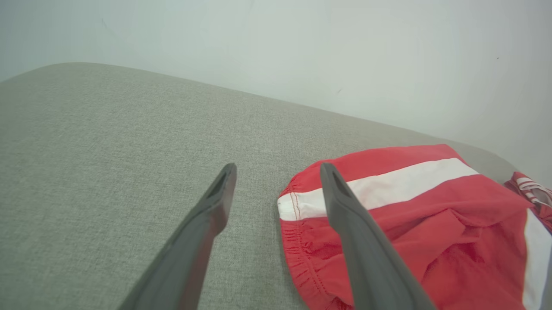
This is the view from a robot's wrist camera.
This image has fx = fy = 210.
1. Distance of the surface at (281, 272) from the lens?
The surface at (281, 272) appears at a camera distance of 158 mm.
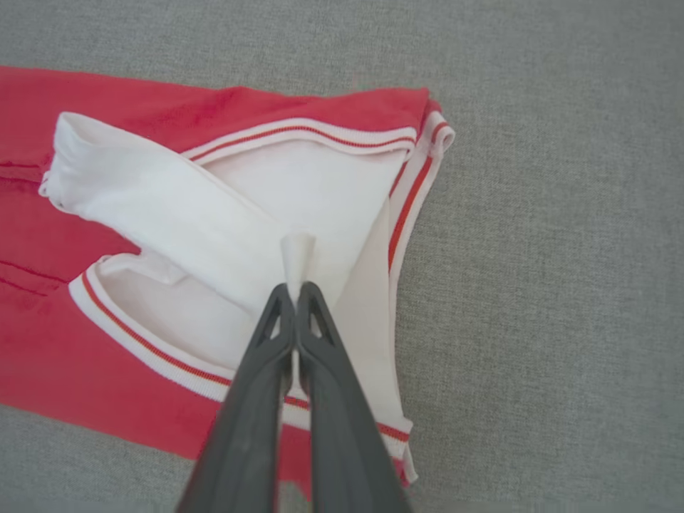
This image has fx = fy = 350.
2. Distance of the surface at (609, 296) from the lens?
The surface at (609, 296) appears at a camera distance of 167 mm.
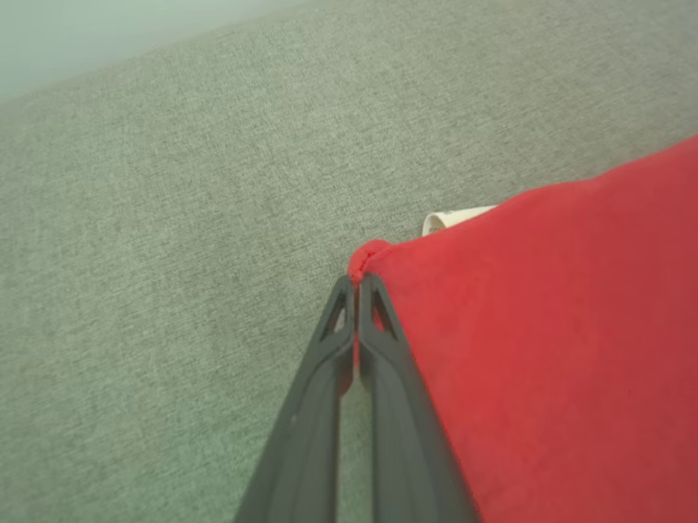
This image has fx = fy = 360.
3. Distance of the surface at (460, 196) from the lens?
The surface at (460, 196) appears at a camera distance of 136 mm.
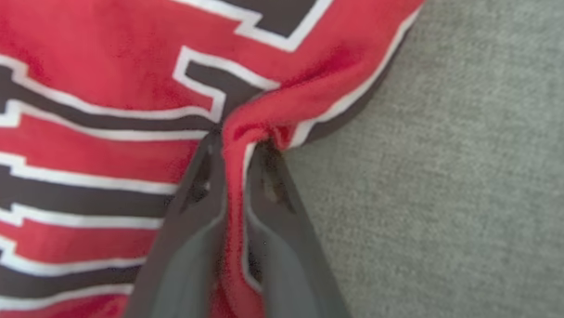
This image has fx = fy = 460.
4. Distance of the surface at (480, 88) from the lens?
The surface at (480, 88) appears at a camera distance of 96 mm.
